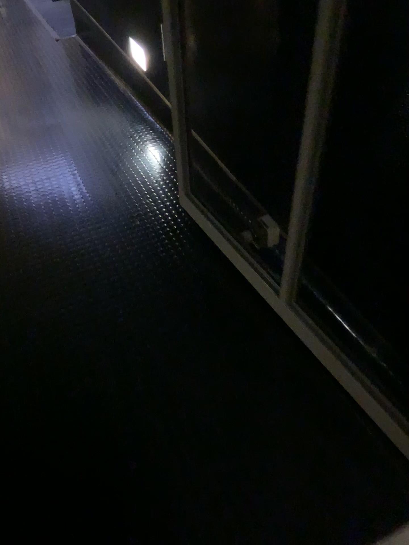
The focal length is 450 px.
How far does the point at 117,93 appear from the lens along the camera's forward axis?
9.98 feet

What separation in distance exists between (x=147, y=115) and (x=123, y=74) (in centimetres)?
47

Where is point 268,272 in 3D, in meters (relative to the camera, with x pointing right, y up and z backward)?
(0.21, -0.02, -1.47)

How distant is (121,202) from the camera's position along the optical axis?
2072 mm

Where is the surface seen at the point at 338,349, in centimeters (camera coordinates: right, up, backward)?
(38, -23, -127)

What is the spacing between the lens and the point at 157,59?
8.74ft

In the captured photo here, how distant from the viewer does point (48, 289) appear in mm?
1662

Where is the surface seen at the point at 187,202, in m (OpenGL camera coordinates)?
(-0.06, 0.25, -1.77)

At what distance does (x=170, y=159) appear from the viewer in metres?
2.28

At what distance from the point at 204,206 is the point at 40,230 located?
743 mm

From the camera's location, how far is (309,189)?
3.55 ft

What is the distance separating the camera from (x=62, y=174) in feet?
7.56

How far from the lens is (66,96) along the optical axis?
3.10 m

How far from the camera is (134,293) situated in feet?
5.32
